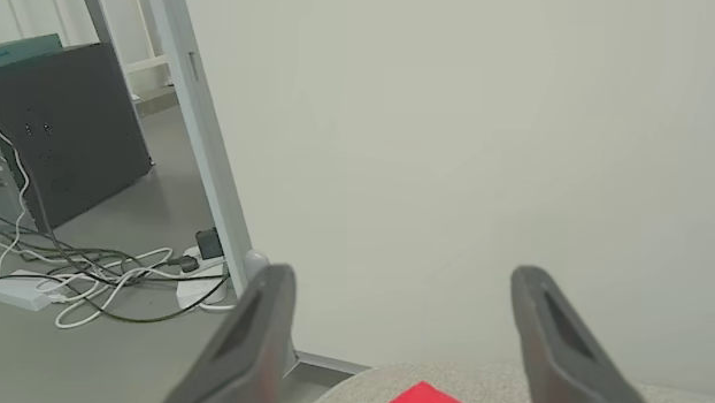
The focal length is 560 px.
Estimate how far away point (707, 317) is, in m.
0.520
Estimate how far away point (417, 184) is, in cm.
60.0
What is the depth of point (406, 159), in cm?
59.3
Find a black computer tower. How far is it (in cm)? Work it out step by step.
Pixel: (55, 97)
Edges: (19, 61), (69, 217)
Size in pixels = sqrt((69 - 19)**2 + (217 - 61)**2) = 164 px
True size ~ 44.0 cm
Depth = focal length * true size / size in pixels = 560 * 44.0 / 164 = 150.2 cm
